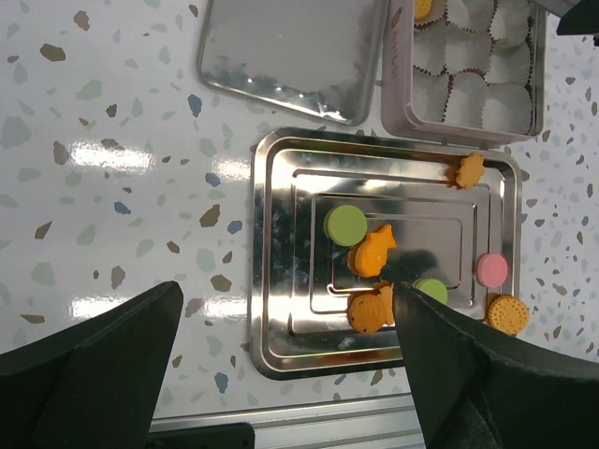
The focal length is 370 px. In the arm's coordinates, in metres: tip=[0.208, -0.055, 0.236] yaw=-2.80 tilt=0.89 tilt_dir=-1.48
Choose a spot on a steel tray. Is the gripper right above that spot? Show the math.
Steel tray: at (309, 172)
Spot straight below the gripper: (227, 253)
Offset right in the picture ≈ 0.084 m
Offset up in the picture ≈ 0.085 m
Picture right, in the arm's axes = (cos(yaw), sin(yaw)) = (cos(-2.80), sin(-2.80)) = (-0.942, -0.335)
Picture up, in the arm's axes = (-sin(yaw), cos(yaw)) = (0.335, -0.942)
Move = offset right · picture right + offset up · picture up = 0.084 · (-0.942, -0.335) + 0.085 · (0.335, -0.942) = (-0.051, -0.108) m
Goal = tip + move = (0.208, -0.055) + (-0.051, -0.108) = (0.157, -0.163) m
Length of the move = √((-0.051)² + (-0.108)²) = 0.119 m
Lined up (within 0.02 m)? 0.119 ≥ 0.02, so no
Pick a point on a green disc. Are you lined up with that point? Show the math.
Green disc: at (346, 220)
Spot straight below the gripper: (227, 253)
Offset right in the picture ≈ 0.126 m
Offset up in the picture ≈ 0.035 m
Picture right, in the arm's axes = (cos(yaw), sin(yaw)) = (cos(-2.80), sin(-2.80)) = (-0.942, -0.335)
Picture up, in the arm's axes = (-sin(yaw), cos(yaw)) = (0.335, -0.942)
Move = offset right · picture right + offset up · picture up = 0.126 · (-0.942, -0.335) + 0.035 · (0.335, -0.942) = (-0.107, -0.075) m
Goal = tip + move = (0.208, -0.055) + (-0.107, -0.075) = (0.101, -0.130) m
Length of the move = √((-0.107)² + (-0.075)²) = 0.131 m
Lined up (within 0.02 m)? 0.131 ≥ 0.02, so no
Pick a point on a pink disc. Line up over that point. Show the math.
Pink disc: at (491, 268)
Spot straight below the gripper: (227, 253)
Offset right in the picture ≈ 0.327 m
Offset up in the picture ≈ -0.024 m
Picture right, in the arm's axes = (cos(yaw), sin(yaw)) = (cos(-2.80), sin(-2.80)) = (-0.942, -0.335)
Picture up, in the arm's axes = (-sin(yaw), cos(yaw)) = (0.335, -0.942)
Move = offset right · picture right + offset up · picture up = 0.327 · (-0.942, -0.335) + (-0.024) · (0.335, -0.942) = (-0.316, -0.087) m
Goal = tip + move = (0.208, -0.055) + (-0.316, -0.087) = (-0.108, -0.142) m
Length of the move = √((-0.316)² + (-0.087)²) = 0.328 m
Lined up before moving (within 0.02 m)? 0.328 ≥ 0.02, so no
